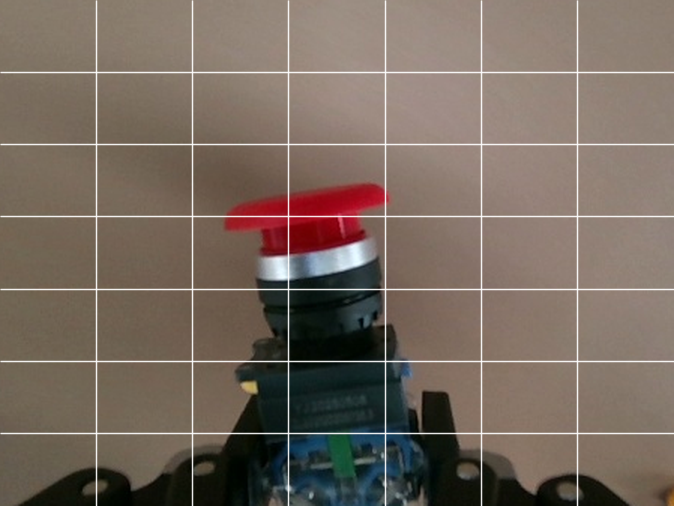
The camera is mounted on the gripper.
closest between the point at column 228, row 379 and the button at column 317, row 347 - The button at column 317, row 347.
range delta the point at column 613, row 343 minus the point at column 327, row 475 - 19.8 cm.
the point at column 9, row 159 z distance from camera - 31.3 cm.
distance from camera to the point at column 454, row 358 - 33.9 cm.
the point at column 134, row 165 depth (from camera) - 31.3 cm.
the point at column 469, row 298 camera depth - 33.0 cm.
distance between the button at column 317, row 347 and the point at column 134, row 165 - 21.4 cm.
